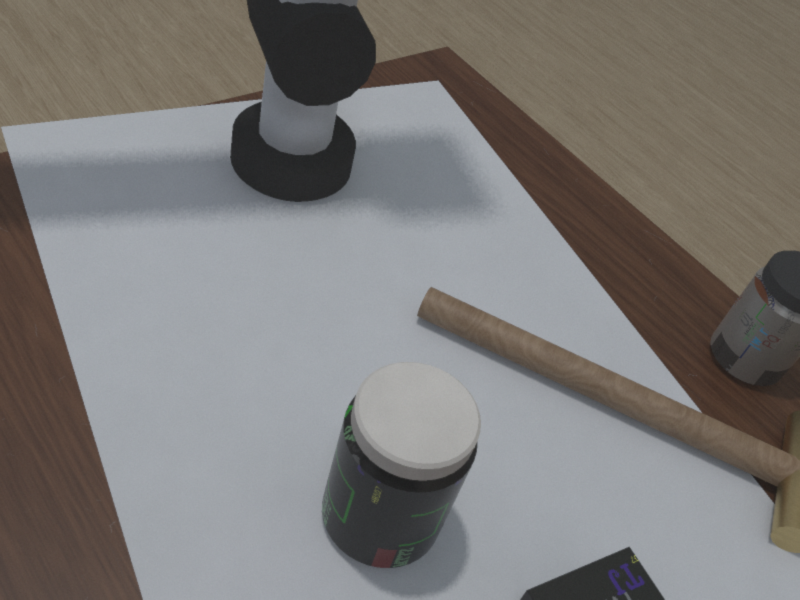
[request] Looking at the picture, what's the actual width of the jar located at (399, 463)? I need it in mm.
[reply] 71
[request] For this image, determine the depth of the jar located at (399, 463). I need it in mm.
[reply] 442
